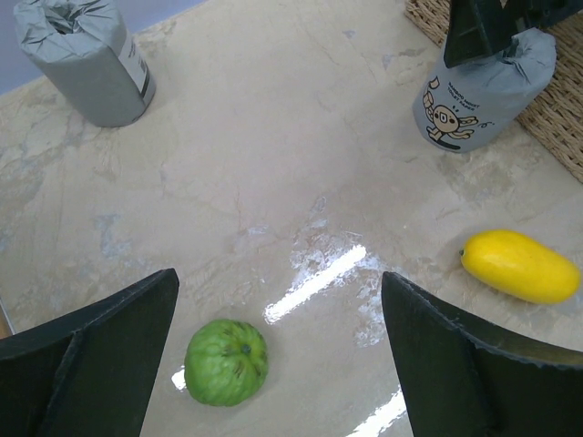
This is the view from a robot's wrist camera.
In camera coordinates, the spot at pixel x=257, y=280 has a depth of 0.38 metres.
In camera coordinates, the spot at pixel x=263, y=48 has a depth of 0.50 metres.
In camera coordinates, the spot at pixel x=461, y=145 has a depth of 0.43 metres.
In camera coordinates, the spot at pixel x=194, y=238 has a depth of 0.40 metres.
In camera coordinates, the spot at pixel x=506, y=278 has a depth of 0.34 metres.
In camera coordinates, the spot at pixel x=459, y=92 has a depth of 0.36 metres.
